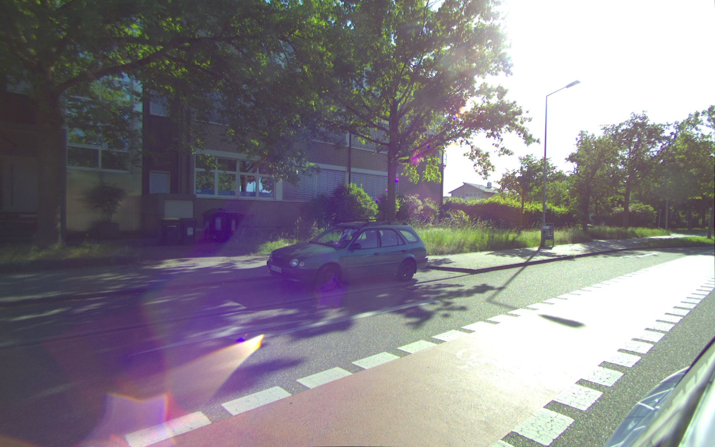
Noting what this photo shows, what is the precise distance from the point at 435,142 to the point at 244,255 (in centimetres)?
978

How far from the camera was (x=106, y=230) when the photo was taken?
14357mm

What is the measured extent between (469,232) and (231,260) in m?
11.2

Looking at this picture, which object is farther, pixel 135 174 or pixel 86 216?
pixel 135 174

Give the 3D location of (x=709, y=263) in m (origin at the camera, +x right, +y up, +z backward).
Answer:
(12.81, -1.54, -13.27)

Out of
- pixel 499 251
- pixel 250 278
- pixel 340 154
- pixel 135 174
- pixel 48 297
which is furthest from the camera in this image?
pixel 340 154

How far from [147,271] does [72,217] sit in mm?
9903

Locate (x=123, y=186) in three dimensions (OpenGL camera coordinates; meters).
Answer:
(-10.31, 1.44, -16.63)

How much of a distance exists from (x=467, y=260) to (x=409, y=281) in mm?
4302

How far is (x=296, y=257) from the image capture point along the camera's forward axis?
303 inches

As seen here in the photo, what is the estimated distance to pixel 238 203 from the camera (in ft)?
66.5

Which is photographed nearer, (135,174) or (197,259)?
(197,259)

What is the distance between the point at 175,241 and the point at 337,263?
9.14 m

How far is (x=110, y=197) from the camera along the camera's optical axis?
16.3 m

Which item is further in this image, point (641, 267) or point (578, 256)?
point (578, 256)

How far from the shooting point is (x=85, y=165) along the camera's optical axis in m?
17.2

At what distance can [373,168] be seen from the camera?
2684 cm

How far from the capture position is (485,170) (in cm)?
1915

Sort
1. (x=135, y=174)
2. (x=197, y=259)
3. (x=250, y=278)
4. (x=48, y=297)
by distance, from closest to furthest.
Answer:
(x=48, y=297) → (x=250, y=278) → (x=197, y=259) → (x=135, y=174)

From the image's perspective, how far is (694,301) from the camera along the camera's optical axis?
690cm

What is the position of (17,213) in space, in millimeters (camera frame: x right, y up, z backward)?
(-11889, 210, -13104)

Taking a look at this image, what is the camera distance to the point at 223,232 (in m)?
16.4

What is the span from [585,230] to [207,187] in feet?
97.3
